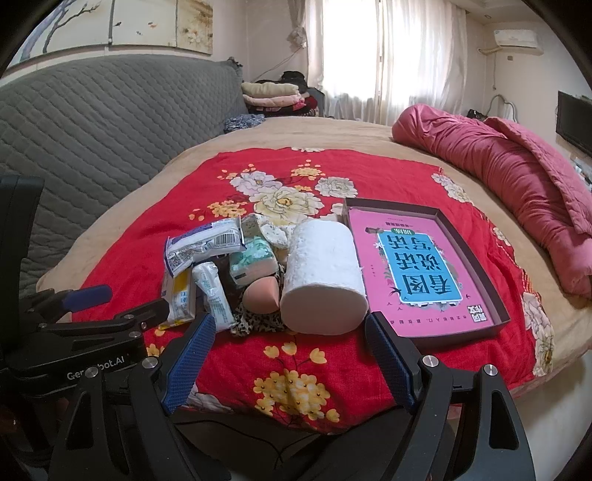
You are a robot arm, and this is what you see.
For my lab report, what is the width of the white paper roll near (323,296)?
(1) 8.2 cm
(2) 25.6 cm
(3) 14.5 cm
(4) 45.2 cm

1

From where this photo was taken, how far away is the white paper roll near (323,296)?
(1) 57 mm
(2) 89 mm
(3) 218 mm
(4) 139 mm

3

